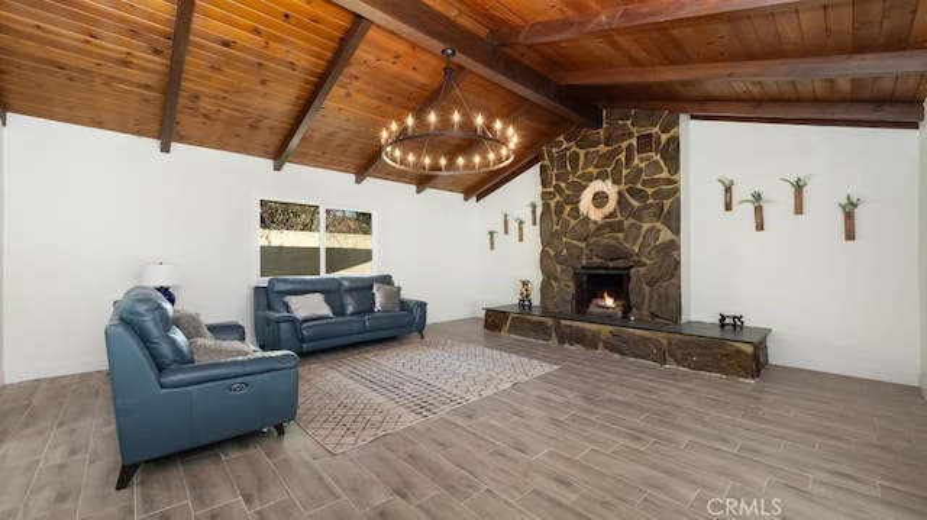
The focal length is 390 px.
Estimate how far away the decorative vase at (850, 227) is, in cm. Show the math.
Endpoints: (849, 210), (850, 241)
Real size: about 31.7 cm
Size in pixels = sqrt((850 - 849)^2 + (241 - 210)^2) = 31 px
Depth = focal length * real size / size in pixels = 390 * 31.7 / 31 = 398.8 cm
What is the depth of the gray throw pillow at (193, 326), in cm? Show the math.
Endpoints: (174, 309), (213, 338)
Real size: about 39.1 cm
Size in pixels = sqrt((213 - 174)^2 + (338 - 309)^2) = 49 px
Depth = focal length * real size / size in pixels = 390 * 39.1 / 49 = 311.2 cm
